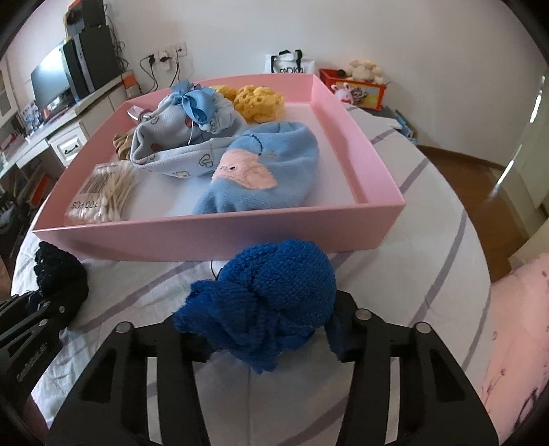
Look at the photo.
Range to pixel x=278, y=138? [centimetres]
13.5 cm
What's the camera's distance to pixel x=293, y=189? [centimetres]
11.4 cm
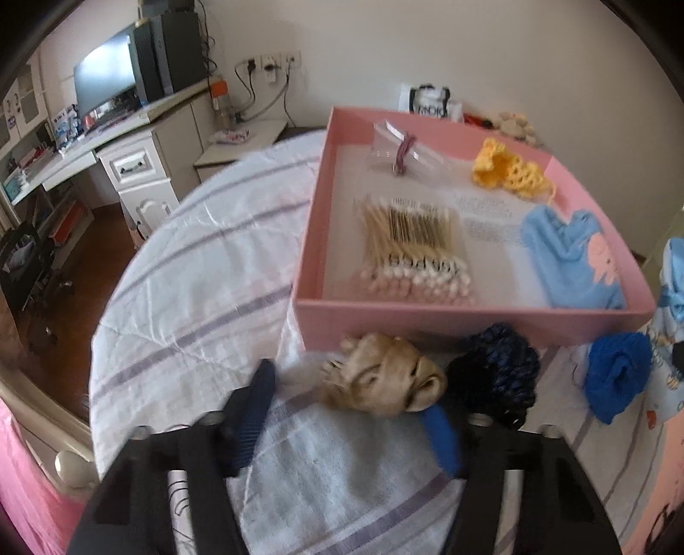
Range to pixel x=166, y=328? [centimetres]
16.7 cm
What's the camera's distance to pixel x=146, y=386? [centimetres]
14.3 cm
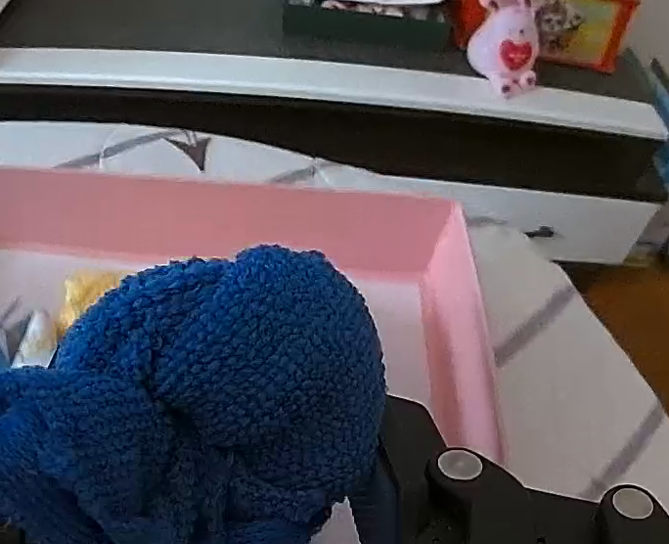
Range to pixel x=163, y=494? [centimetres]
7.6 cm
What's the camera's distance to pixel x=435, y=160? [centimetres]
93.2 cm
